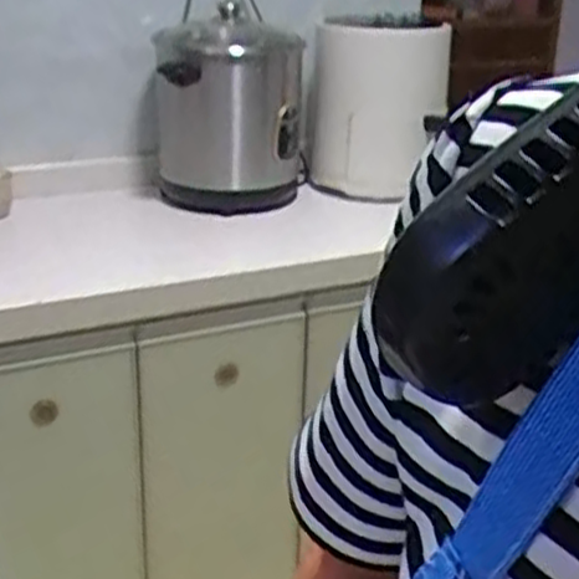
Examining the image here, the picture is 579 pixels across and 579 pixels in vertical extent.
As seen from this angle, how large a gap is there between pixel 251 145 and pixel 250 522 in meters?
0.687

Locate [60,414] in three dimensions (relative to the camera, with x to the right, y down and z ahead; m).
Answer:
(-0.337, 0.184, 1.316)

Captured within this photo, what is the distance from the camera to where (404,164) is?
1780 millimetres

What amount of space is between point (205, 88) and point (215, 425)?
0.626m

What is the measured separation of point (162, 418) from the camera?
4.585ft

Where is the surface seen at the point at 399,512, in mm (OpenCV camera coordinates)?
(41, 83, 331)

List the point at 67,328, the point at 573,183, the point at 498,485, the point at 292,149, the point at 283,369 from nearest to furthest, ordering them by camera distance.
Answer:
the point at 573,183, the point at 498,485, the point at 67,328, the point at 283,369, the point at 292,149

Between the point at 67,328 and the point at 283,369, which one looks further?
the point at 283,369

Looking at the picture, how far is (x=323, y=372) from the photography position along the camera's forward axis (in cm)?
151.6

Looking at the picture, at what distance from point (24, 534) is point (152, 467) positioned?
0.213 meters

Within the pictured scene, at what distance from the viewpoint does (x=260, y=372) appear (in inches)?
56.81

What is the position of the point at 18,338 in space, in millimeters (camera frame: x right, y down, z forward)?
(-374, 68, 1234)

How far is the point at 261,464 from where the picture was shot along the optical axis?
4.983 feet

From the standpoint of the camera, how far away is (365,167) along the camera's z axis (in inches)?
68.06

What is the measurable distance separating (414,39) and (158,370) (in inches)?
34.16

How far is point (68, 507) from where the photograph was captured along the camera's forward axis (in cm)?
138.4

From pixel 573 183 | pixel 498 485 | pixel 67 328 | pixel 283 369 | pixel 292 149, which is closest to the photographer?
pixel 573 183

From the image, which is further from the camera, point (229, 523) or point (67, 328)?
point (229, 523)

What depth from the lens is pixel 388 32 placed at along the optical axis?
1.777 meters

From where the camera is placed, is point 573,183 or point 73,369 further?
point 73,369

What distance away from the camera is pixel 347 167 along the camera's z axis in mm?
1719

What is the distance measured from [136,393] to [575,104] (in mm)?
1215

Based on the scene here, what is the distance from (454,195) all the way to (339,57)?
63.97 inches
